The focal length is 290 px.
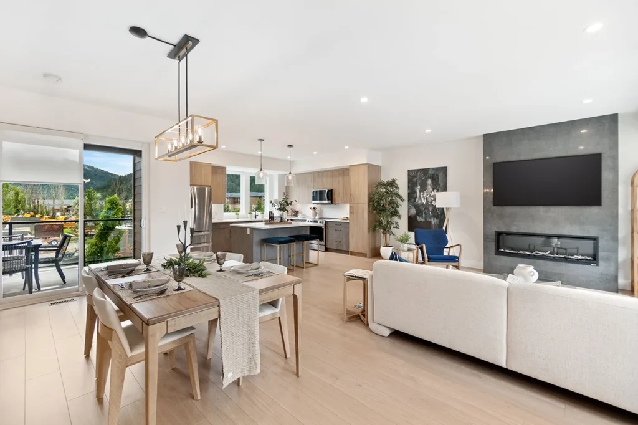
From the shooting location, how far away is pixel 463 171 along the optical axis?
237 inches

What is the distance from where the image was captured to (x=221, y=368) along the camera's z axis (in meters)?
2.35

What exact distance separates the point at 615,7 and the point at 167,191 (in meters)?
5.58

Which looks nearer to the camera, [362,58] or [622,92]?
[362,58]

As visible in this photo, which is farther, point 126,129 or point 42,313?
point 126,129

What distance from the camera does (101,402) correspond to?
192 centimetres

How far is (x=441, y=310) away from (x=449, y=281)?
0.27 m

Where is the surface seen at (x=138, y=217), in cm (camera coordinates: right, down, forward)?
(-302, 9, 478)

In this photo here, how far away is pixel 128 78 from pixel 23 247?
109 inches

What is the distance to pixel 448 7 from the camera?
199 centimetres

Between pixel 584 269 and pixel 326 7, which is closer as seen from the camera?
pixel 326 7

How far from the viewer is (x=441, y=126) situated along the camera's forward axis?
16.5ft

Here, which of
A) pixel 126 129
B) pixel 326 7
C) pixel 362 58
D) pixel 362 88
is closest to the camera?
pixel 326 7

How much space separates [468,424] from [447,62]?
2.93 m

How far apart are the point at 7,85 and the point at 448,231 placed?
729 centimetres

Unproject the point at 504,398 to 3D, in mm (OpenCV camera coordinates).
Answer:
(1275, 1279, 1962)

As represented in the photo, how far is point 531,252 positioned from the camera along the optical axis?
5.09 m

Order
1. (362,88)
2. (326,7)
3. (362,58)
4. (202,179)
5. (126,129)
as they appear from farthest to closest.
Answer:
(202,179)
(126,129)
(362,88)
(362,58)
(326,7)

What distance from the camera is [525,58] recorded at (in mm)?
2670

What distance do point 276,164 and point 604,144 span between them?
6948mm

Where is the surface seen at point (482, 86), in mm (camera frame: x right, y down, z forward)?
(1886, -1455, 3289)

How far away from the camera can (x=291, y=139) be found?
604 centimetres

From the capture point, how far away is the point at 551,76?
304 centimetres
